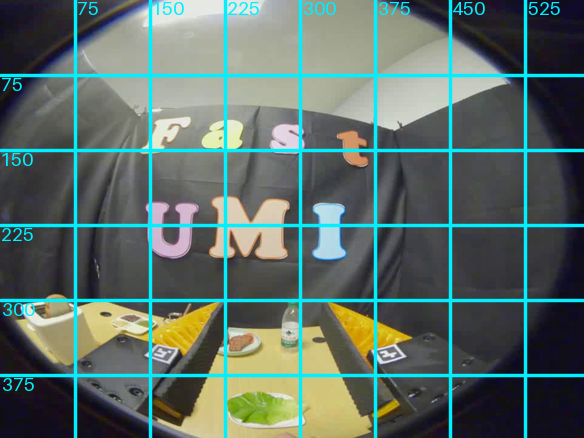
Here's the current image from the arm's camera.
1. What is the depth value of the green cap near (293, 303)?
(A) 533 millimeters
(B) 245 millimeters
A
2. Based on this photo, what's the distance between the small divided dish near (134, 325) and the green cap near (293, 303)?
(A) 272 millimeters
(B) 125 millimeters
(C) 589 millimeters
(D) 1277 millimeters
C
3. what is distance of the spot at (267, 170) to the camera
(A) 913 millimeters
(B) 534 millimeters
A
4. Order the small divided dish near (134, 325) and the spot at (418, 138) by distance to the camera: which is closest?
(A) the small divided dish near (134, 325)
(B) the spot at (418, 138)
A
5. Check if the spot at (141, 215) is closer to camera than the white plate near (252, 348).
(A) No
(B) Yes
A
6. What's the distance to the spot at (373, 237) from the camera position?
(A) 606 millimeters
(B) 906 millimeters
B
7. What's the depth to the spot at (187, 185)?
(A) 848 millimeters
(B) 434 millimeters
A
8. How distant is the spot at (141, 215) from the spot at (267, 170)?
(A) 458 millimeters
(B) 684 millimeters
B
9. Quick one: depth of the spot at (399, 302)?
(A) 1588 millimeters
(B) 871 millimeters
B
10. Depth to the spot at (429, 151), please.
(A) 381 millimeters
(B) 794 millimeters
B
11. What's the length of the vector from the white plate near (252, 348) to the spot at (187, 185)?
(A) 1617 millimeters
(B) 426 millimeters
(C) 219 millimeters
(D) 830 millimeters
D
